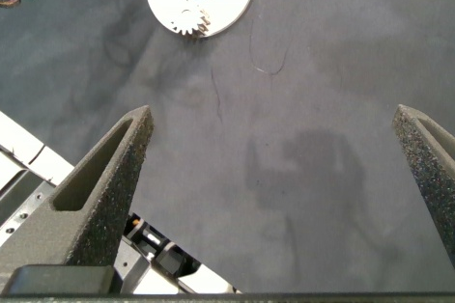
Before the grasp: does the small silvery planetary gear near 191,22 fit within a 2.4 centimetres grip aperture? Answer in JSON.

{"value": false}

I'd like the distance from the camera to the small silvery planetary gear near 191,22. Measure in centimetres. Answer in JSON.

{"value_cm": 36}

